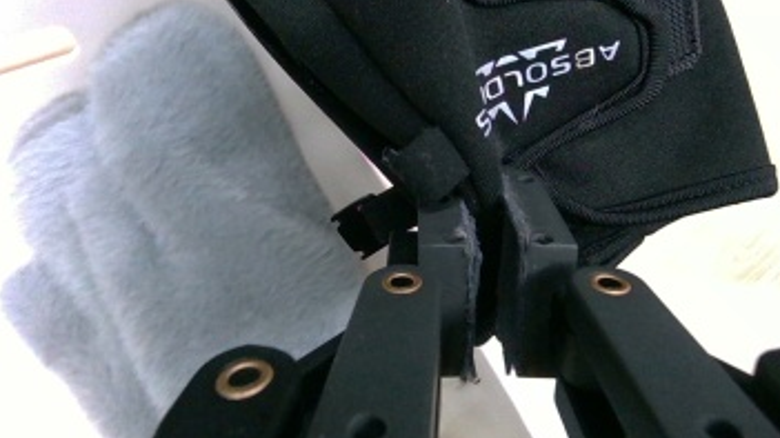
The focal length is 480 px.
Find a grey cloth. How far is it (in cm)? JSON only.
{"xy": [192, 263], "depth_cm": 18.1}
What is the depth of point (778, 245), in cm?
34.5
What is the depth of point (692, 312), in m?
0.306
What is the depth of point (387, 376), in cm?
5.3
